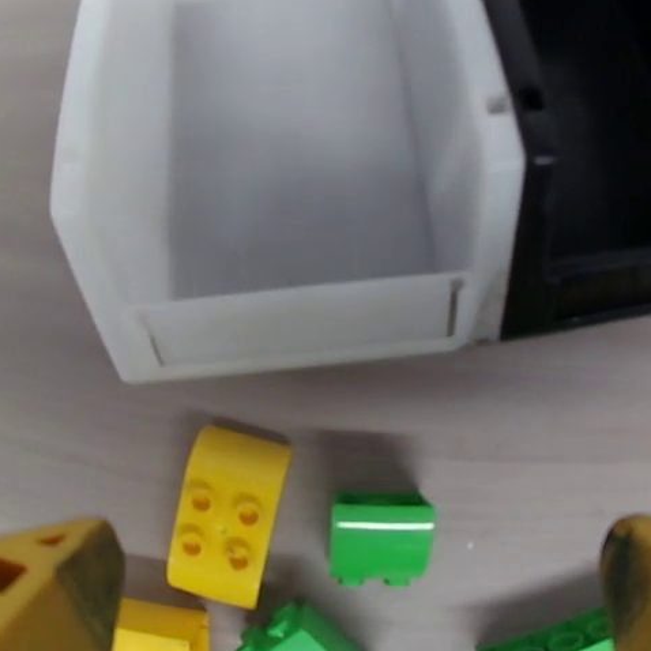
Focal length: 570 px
Can you tell me the distance from the gripper's fingers to the small green brick near column 382, row 538, in cm? 8.0
how far the yellow square brick near column 229, row 531 from gripper fingers
Give it in cm. 9.5
